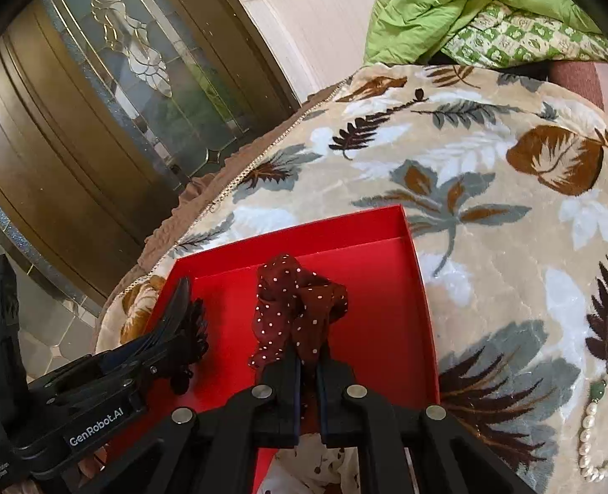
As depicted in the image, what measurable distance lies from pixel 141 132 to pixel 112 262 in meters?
0.389

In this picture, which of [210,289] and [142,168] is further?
[142,168]

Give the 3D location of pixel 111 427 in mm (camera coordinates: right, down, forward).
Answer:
(-88, 78, 69)

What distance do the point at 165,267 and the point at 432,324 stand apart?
0.313m

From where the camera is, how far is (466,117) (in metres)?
0.264

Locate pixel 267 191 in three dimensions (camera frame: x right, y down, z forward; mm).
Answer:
(-50, -77, 348)

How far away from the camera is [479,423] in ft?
0.297

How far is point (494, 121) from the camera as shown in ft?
0.756

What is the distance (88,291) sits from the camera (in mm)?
559

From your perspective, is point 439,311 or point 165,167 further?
point 165,167

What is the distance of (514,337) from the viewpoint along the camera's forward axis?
4.44 inches

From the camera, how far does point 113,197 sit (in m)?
0.569

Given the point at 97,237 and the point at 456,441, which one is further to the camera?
the point at 97,237

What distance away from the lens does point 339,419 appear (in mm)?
62

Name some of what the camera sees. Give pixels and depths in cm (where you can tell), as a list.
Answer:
- white dotted scrunchie [307,482]: 8.1 cm
- clip [186,318]: 17.5 cm
- pearl necklace [604,427]
- maroon polka-dot scrunchie [300,306]
- tray [386,318]: 16.0 cm
- glass-panelled wooden door [99,131]

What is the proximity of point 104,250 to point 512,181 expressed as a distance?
880 millimetres

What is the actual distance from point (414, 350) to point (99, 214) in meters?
0.778

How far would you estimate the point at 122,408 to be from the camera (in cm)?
7.7
